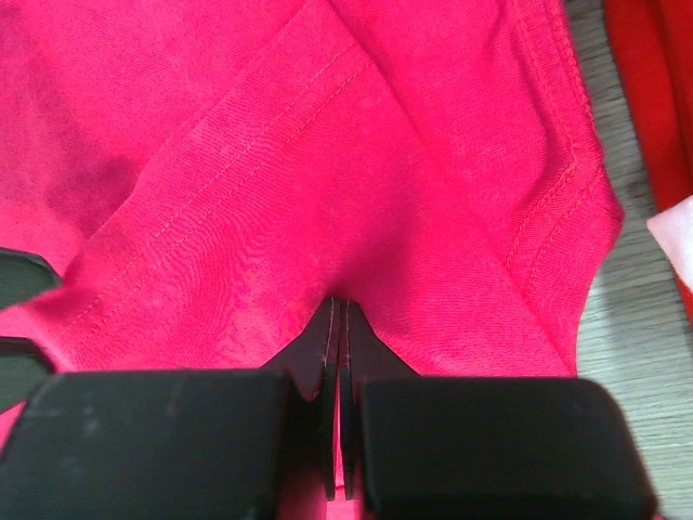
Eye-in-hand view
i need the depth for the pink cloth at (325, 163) Depth: 0.131 m.
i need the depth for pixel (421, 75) Depth: 0.119 m.
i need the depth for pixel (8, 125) Depth: 0.155 m.
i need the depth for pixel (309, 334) Depth: 0.107 m.
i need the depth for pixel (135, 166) Depth: 0.150 m.
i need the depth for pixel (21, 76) Depth: 0.147 m.
